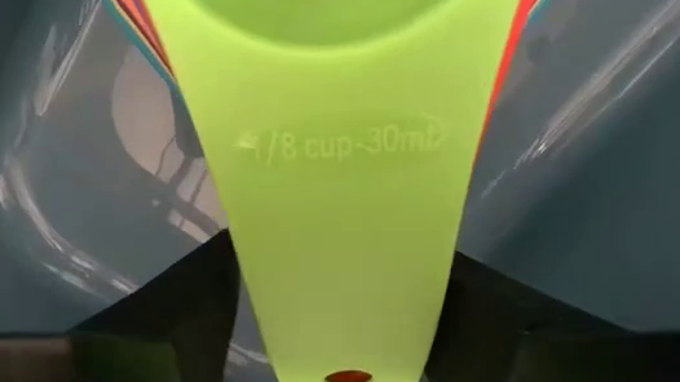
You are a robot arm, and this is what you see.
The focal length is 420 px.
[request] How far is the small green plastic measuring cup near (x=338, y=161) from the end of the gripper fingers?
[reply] Roughly 0.056 meters.
